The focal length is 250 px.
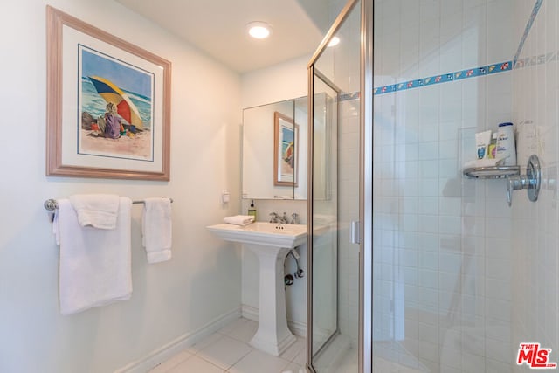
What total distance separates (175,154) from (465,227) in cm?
190

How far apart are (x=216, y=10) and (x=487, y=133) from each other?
1698 mm

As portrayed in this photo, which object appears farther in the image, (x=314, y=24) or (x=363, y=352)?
(x=314, y=24)

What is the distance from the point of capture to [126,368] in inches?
59.1

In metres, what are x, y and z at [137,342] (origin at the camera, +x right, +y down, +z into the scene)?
(-0.89, 0.98, 1.57)

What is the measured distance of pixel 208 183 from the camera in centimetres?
209

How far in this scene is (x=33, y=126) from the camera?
1.18 meters

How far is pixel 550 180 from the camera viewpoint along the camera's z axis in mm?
823

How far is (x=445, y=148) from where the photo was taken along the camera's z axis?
1.46 metres

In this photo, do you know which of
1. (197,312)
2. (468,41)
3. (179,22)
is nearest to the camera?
(468,41)

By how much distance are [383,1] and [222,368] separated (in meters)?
2.50

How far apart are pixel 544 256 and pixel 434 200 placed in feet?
2.00

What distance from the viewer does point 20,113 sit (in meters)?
1.14

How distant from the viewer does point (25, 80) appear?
116 centimetres

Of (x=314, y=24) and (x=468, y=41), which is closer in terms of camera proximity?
(x=468, y=41)

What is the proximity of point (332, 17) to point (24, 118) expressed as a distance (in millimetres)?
1930

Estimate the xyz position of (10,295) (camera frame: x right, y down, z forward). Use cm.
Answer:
(-119, 48, 111)

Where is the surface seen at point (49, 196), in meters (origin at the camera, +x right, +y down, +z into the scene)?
(-1.13, 0.05, 1.23)

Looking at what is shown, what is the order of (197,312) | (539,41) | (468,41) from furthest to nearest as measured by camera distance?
(197,312), (468,41), (539,41)

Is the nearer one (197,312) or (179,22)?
(179,22)

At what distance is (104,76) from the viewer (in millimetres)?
1419

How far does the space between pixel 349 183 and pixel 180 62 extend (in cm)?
152

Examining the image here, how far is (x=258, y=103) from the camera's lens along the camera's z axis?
2.34m
